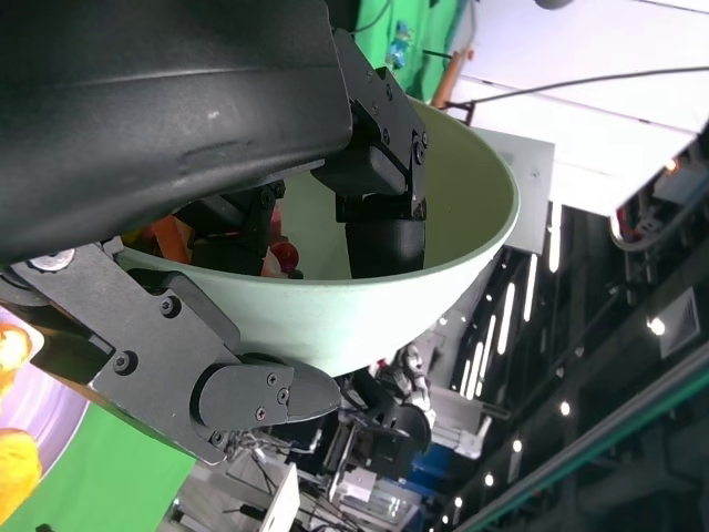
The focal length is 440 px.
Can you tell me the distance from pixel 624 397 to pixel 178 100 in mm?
5526

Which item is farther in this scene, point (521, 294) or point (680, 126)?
point (521, 294)

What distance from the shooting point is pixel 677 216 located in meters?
4.375

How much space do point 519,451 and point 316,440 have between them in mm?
4194

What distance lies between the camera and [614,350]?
4919 millimetres

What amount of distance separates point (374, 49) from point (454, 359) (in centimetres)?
596.5

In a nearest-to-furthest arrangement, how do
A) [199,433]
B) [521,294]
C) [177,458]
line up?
[199,433], [177,458], [521,294]

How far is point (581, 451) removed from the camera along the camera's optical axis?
15.810 ft

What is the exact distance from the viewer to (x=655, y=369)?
426.9 cm

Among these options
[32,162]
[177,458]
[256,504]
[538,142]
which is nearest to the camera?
[32,162]

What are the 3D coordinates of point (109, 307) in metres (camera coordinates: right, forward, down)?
(-0.046, 0.078, 0.007)

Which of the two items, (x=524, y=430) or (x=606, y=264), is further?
(x=524, y=430)

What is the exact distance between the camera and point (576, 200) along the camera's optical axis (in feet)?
7.203

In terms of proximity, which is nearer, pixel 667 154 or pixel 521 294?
pixel 667 154

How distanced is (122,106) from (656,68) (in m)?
1.937

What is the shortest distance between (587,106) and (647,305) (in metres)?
3.790

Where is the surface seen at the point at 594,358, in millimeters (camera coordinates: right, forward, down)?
(2838, 5247, 1123)

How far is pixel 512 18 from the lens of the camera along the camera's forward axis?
4.905 ft

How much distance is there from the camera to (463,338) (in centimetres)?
635.6

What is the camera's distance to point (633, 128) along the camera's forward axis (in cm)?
172.1

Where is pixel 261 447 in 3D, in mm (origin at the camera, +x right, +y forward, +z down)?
(-829, 3556, 1490)

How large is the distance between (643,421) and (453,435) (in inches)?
99.84

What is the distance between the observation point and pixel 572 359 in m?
5.716
